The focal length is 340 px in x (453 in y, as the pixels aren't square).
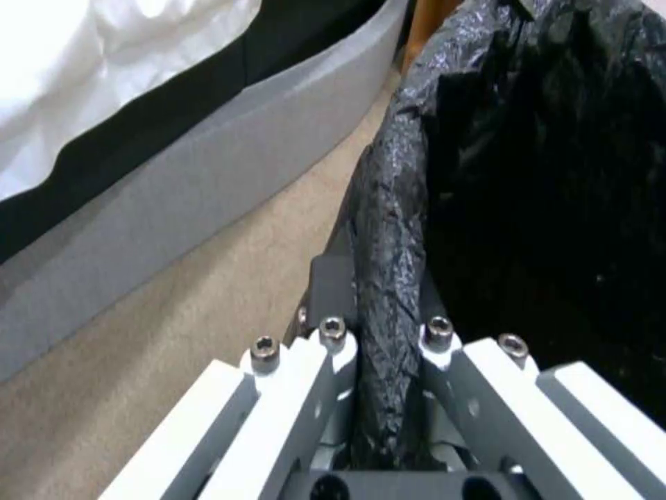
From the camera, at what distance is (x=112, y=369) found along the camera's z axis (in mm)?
487

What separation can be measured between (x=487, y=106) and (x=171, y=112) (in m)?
0.418

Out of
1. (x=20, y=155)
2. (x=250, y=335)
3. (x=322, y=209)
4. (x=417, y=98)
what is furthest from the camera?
(x=322, y=209)

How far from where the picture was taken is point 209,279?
0.593 m

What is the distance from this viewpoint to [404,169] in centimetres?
11.7

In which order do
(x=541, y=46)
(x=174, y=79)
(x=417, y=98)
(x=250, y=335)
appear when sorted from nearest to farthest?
(x=417, y=98), (x=541, y=46), (x=174, y=79), (x=250, y=335)

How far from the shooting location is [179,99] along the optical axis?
45.3cm

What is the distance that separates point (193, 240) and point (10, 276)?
25.5cm

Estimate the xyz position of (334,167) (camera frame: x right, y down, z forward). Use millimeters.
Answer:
(0, -145, 813)

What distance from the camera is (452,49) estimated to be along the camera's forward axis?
144 mm

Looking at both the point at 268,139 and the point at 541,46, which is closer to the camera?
the point at 541,46

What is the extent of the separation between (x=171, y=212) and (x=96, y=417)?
0.782ft

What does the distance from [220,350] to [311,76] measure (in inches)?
16.58

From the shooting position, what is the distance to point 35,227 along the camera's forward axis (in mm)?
348

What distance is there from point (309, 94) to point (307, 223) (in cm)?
19.4

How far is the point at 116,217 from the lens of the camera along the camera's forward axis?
463 mm

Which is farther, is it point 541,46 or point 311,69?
point 311,69

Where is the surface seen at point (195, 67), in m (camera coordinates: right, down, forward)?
(-0.186, -0.183, 0.454)

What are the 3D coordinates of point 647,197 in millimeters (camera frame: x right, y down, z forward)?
(154, -19, 165)

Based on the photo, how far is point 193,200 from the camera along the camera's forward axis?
0.561 m

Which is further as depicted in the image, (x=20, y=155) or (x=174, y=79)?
(x=174, y=79)

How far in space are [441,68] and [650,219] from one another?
0.410 ft

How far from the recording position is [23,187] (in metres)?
0.285
